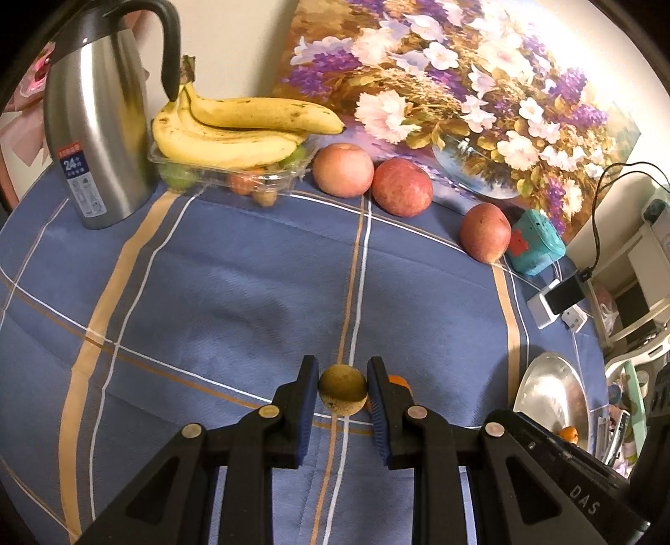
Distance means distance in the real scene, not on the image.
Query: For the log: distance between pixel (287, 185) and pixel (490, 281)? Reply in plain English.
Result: The distance of pixel (287, 185) from pixel (490, 281) is about 285 millimeters.
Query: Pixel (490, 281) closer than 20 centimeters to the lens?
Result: Nope.
